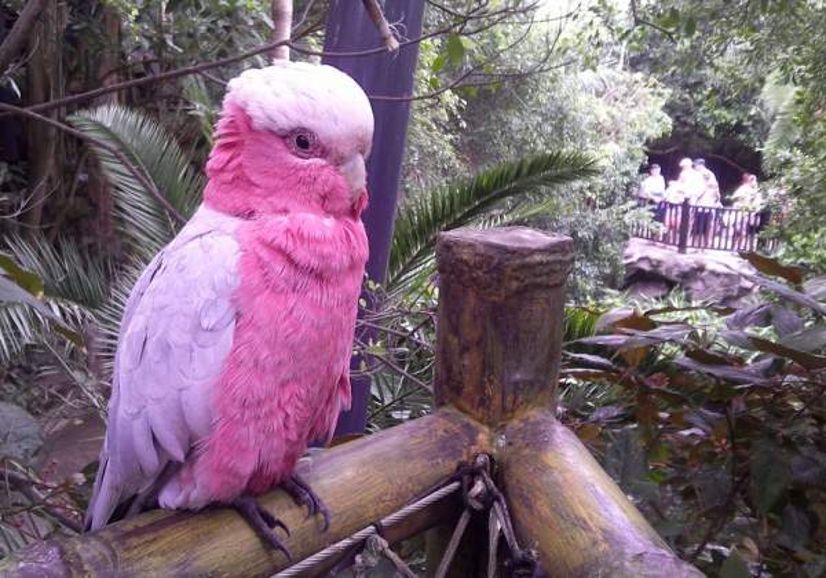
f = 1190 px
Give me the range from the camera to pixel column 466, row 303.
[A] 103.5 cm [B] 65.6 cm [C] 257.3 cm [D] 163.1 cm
[B] 65.6 cm
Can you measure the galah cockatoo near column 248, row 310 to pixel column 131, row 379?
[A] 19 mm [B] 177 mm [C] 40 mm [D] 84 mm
[D] 84 mm
